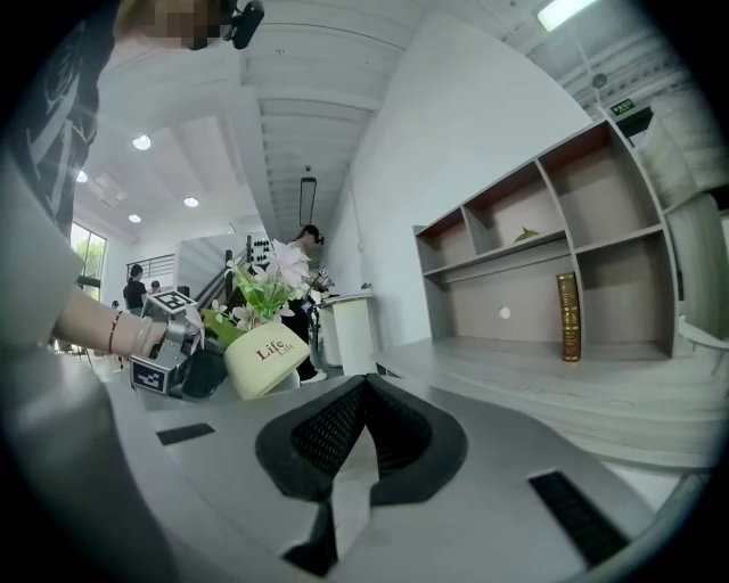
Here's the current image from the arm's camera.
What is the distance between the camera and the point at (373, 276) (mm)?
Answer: The point at (373, 276) lies at roughly 1749 millimeters from the camera.
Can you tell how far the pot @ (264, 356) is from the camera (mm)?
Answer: The estimated depth of the pot @ (264, 356) from the camera is 200 millimeters.
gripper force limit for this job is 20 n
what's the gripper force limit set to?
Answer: it's set to 20 n
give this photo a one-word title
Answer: flowerpot
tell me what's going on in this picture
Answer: a hand wearing a gripper device holds a flower pot beside a desk with mostly empty shelves, in a bright white room with people in the background.
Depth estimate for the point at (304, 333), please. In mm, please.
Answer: The point at (304, 333) lies at roughly 1636 millimeters from the camera.
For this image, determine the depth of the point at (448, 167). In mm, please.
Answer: Judging by eye, the point at (448, 167) is 736 millimeters from the camera.
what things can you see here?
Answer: a potted plant with pink flowers, a thick book, a desk with shelves, gripper jaws and a few people.
